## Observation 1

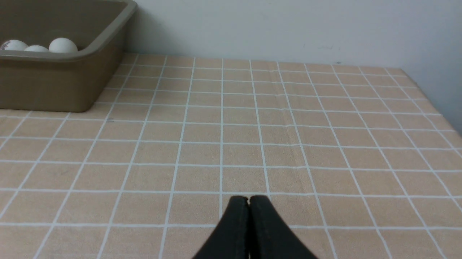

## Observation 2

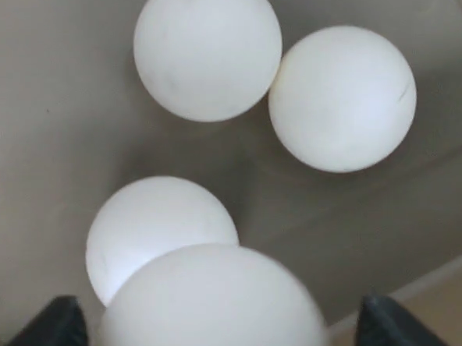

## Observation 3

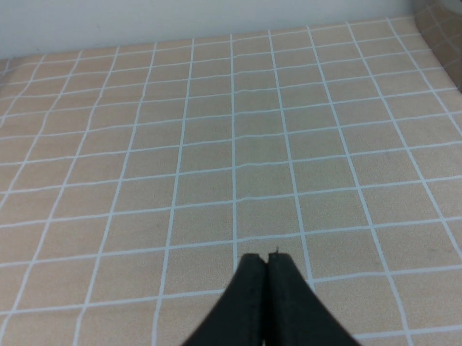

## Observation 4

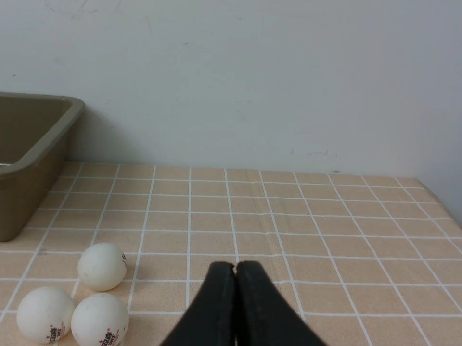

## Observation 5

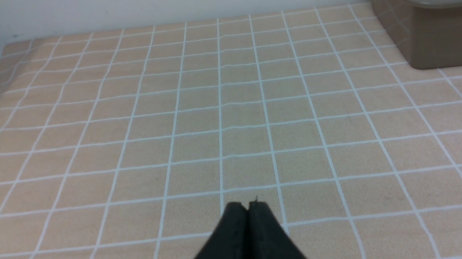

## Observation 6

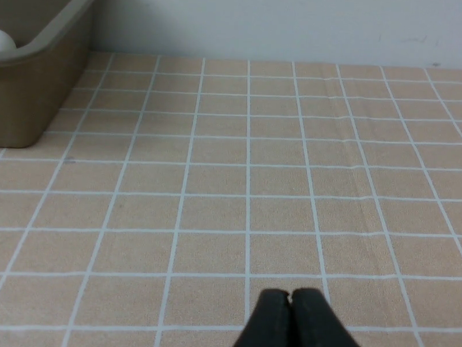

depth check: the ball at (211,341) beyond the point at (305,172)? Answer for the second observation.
no
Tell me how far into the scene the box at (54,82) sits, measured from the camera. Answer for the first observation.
roughly 14.7 inches
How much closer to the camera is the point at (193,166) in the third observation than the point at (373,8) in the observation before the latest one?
5.6 inches
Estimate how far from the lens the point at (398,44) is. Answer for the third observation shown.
roughly 19.1 inches
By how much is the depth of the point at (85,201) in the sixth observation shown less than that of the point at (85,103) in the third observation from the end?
7.1 inches
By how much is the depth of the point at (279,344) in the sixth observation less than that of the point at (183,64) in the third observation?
16.8 inches
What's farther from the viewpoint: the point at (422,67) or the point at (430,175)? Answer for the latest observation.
the point at (422,67)
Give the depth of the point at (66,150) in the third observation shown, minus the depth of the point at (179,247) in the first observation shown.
5.6 inches
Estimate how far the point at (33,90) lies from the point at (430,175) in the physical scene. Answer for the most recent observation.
roughly 12.0 inches
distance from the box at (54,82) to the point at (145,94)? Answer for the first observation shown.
roughly 4.6 inches
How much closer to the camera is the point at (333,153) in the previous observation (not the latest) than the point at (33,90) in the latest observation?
3.0 inches
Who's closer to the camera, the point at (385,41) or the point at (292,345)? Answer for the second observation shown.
the point at (292,345)
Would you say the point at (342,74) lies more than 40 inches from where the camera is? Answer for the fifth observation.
no
